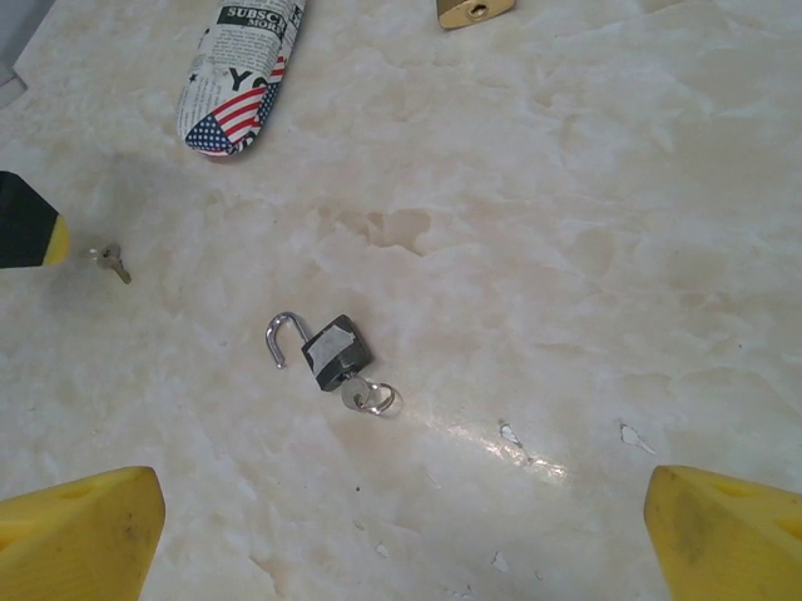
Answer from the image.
vector from the fingertips to the key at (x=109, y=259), camera axes (x right, y up, z forward), in cm?
=> -21.6, 6.9, 26.8
